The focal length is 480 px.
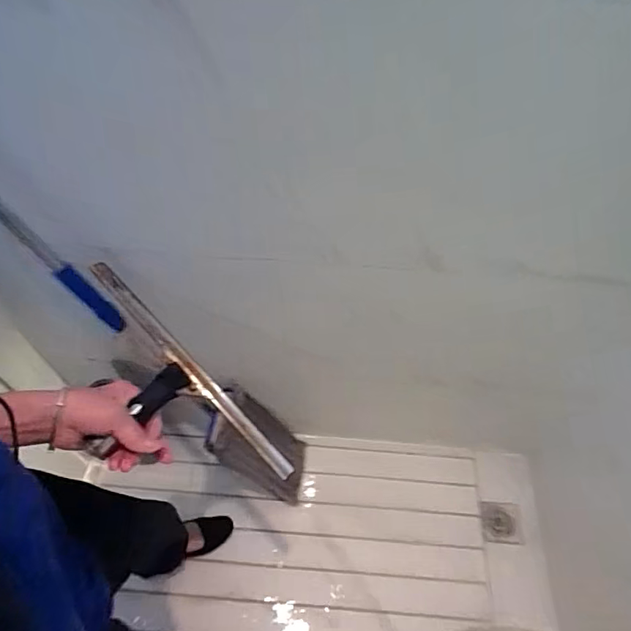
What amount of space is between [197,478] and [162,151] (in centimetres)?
87.0

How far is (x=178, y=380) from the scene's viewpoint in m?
0.539

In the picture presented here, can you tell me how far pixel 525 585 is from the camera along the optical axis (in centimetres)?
108.2

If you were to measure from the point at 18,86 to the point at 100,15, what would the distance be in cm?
18.5

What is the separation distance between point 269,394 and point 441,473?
0.523 metres

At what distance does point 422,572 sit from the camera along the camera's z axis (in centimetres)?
115.0

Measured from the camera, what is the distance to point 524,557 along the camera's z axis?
1.133 metres

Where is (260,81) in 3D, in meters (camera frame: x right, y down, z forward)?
(-0.061, -0.264, 0.544)

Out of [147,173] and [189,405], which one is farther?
[189,405]

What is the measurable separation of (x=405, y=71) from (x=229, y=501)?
1.058 meters

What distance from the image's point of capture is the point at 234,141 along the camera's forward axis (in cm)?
63.3

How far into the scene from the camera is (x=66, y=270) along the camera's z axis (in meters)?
0.731

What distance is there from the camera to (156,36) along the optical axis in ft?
1.590

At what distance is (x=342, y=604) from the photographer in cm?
111.0

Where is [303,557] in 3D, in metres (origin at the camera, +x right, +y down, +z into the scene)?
(-0.029, 0.582, 1.162)

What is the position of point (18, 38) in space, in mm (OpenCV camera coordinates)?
(-309, -288, 503)

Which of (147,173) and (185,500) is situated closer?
(147,173)

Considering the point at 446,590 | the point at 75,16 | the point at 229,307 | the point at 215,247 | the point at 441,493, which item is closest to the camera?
the point at 75,16

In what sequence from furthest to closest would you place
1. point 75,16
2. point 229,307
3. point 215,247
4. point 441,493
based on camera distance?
point 441,493 > point 229,307 > point 215,247 > point 75,16

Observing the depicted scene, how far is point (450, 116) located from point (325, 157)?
0.169 metres

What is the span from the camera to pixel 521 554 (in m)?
1.141

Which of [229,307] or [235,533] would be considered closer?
[229,307]

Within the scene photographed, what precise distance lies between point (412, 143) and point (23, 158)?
530 mm
